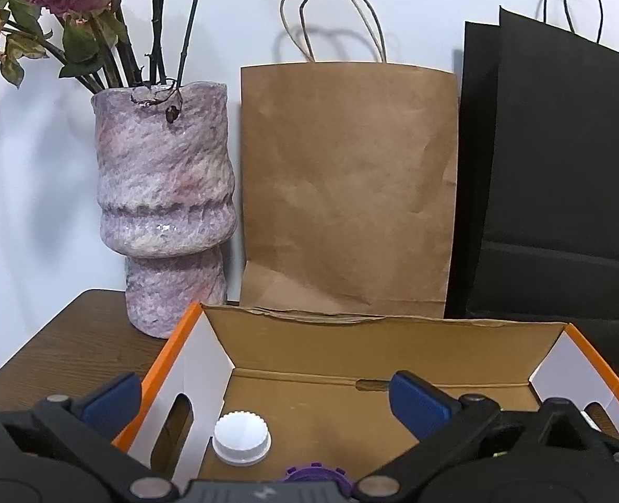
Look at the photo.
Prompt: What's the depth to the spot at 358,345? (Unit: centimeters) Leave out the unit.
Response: 30.3

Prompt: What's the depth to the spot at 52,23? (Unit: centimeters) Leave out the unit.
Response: 27.9

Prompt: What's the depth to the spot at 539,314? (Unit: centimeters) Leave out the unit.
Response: 31.8

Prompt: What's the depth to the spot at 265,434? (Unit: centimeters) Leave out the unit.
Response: 23.7

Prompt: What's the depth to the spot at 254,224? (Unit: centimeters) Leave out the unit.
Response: 38.0

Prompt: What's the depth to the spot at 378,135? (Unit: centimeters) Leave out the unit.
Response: 32.7

